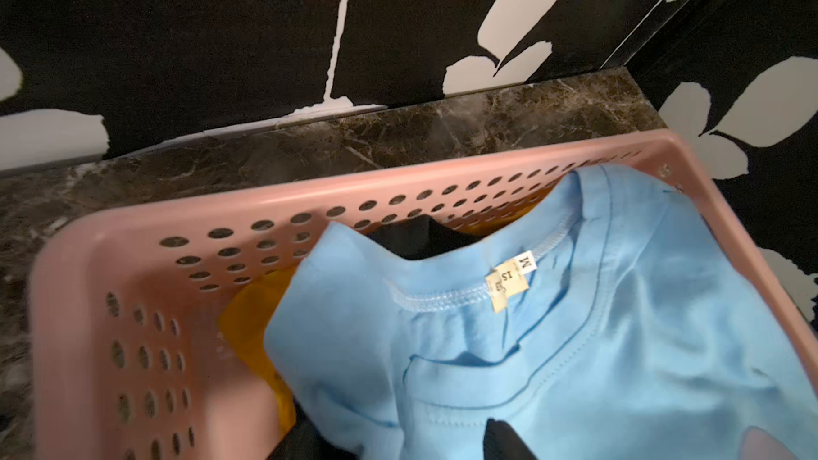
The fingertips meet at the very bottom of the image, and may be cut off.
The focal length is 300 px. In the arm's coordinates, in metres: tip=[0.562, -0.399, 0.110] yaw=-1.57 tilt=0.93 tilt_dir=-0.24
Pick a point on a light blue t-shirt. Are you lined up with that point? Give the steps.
Light blue t-shirt: pixel (637, 366)
Where the gripper would land, going straight down: (396, 433)
Error right in the picture ≈ 0.127 m
Error up in the picture ≈ 0.024 m
Picture right, in the arm's axes = (cos(yaw), sin(yaw)) = (cos(-1.57), sin(-1.57)) = (0.001, -1.000)
Picture up, in the arm's axes = (-sin(yaw), cos(yaw)) = (1.000, 0.001)
Move = error right * picture right + error up * picture up = 0.127 * (0.001, -1.000) + 0.024 * (1.000, 0.001) = (0.024, -0.127) m
New position = tip + move = (0.562, -0.399) + (0.024, -0.127) = (0.586, -0.526) m
Length of the move = sqrt(0.024^2 + (-0.127)^2) = 0.129 m
Lined up (within 0.02 m)? 0.129 >= 0.02, so no
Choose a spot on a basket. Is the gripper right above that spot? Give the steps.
Basket: pixel (156, 419)
Where the gripper would land, going straight down: (396, 433)
Error right in the picture ≈ -0.078 m
Error up in the picture ≈ 0.004 m
Picture right, in the arm's axes = (cos(yaw), sin(yaw)) = (cos(-1.57), sin(-1.57)) = (0.001, -1.000)
Picture up, in the arm's axes = (-sin(yaw), cos(yaw)) = (1.000, 0.001)
Move = error right * picture right + error up * picture up = -0.078 * (0.001, -1.000) + 0.004 * (1.000, 0.001) = (0.004, 0.078) m
New position = tip + move = (0.562, -0.399) + (0.004, 0.078) = (0.566, -0.321) m
Length of the move = sqrt(0.004^2 + 0.078^2) = 0.078 m
Lined up (within 0.02 m)? 0.078 >= 0.02, so no
